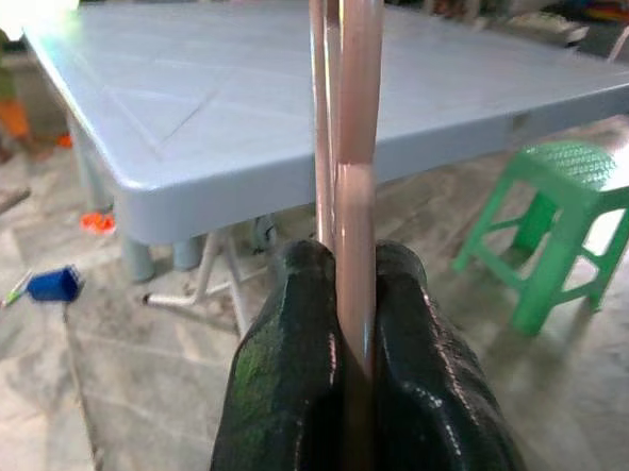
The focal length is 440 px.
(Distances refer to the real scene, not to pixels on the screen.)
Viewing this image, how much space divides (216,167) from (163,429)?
2.608ft

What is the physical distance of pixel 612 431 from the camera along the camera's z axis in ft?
3.10

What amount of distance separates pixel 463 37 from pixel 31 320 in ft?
3.88

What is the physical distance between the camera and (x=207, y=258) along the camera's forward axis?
2.733 ft

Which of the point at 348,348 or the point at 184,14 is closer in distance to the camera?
the point at 348,348

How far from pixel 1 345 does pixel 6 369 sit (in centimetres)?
8.8

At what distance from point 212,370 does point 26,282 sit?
0.62 metres

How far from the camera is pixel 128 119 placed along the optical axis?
1.139ft

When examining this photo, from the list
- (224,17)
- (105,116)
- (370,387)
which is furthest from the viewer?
(224,17)

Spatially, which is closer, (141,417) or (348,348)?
(348,348)

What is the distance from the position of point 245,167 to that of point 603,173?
105.7 centimetres

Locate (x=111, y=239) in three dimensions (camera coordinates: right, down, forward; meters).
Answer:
(-0.640, 0.014, 1.359)

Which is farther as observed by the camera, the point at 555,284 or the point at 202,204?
the point at 555,284

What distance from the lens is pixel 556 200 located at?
103.4cm

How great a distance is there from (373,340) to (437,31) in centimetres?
84.9

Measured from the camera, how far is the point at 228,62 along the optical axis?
50.7 cm

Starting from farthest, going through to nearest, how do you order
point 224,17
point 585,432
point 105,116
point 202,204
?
point 585,432 → point 224,17 → point 105,116 → point 202,204

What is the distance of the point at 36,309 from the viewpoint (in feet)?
3.67

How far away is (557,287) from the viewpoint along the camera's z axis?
1083 mm

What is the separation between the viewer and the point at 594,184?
0.99 meters

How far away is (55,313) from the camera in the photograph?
1116mm

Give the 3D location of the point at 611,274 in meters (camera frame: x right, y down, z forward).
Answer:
(0.832, 0.111, 1.208)

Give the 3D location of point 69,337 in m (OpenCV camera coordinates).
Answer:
(-0.601, 0.252, 1.057)
